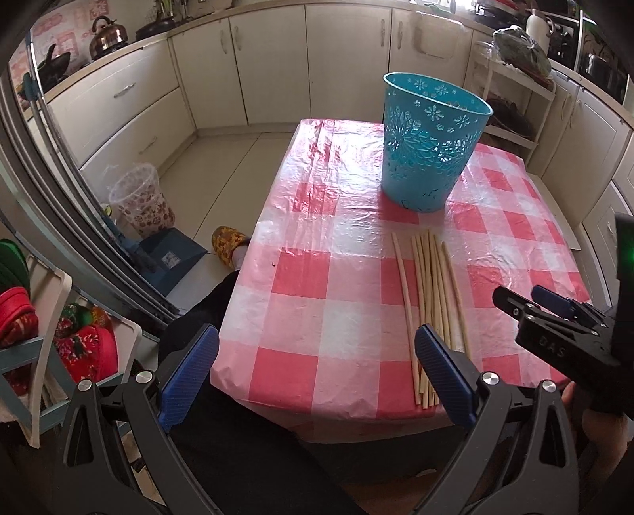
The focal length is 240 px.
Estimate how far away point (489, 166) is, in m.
0.36
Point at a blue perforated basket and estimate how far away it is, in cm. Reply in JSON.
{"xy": [434, 122], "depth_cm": 18.7}
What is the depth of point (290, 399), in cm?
17.8
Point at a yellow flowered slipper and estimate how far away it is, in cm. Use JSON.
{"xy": [225, 238], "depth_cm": 72.3}
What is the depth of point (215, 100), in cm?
106.1
